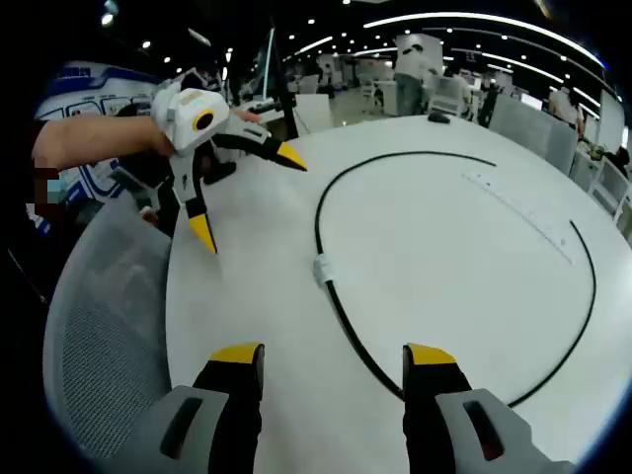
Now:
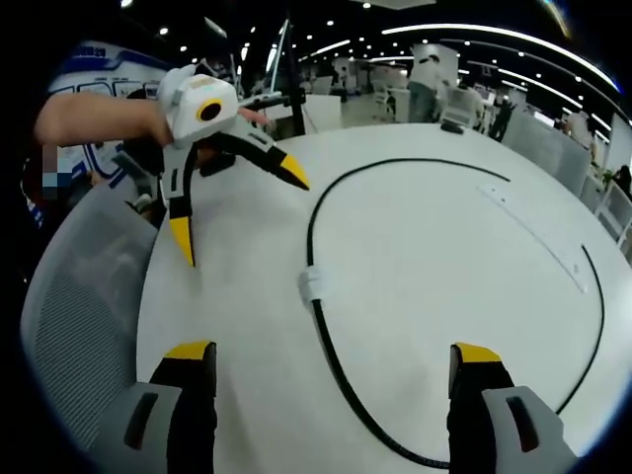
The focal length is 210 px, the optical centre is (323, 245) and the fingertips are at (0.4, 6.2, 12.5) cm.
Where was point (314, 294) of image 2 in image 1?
[327, 276]
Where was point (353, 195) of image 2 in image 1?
[351, 192]
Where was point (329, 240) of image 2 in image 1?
[334, 232]
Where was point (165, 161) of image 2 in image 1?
[173, 169]
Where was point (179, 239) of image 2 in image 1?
[200, 234]
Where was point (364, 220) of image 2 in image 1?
[364, 214]
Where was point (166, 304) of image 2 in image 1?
[191, 299]
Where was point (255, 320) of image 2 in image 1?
[277, 305]
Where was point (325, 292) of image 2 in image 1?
[335, 275]
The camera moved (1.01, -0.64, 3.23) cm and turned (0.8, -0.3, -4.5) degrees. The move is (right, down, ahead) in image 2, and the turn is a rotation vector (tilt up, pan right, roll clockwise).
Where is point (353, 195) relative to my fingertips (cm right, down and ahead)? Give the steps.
Match in image 1: (351, 192)
Lens distortion: small
Corrected for the turn = (351, 192) rotated by (-0.8, 0.3, 4.5) degrees = (356, 197)
Shift in x = 356 - 353 = 3 px, too small to triangulate
Depth ≈ 30.5 cm
Right of the camera ≈ 4.4 cm
Down from the camera ≈ -7.5 cm
From the fingertips = (right, down, depth) - fingertips = (4.4, -7.5, 30.5) - (0.4, 6.2, 12.5) = (4.0, -13.7, 18.0) cm
Between the fingers? no
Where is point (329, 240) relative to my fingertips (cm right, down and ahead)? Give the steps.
Match in image 1: (334, 232)
Lens distortion: small
Corrected for the turn = (334, 232) rotated by (-0.8, 0.3, 4.5) degrees = (336, 236)
Shift in x = 336 - 329 = 7 px, too small to triangulate
Depth ≈ 24.0 cm
Right of the camera = (x - centre x) × depth / focal length = (329 - 323) × 24.0 / 210 = 0.7 cm
Down from the camera = (y - centre y) × depth / focal length = (240 - 245) × 24.0 / 210 = -0.6 cm
From the fingertips = (right, down, depth) - fingertips = (0.7, -0.6, 24.0) - (0.4, 6.2, 12.5) = (0.3, -6.8, 11.5) cm
Between the fingers? no
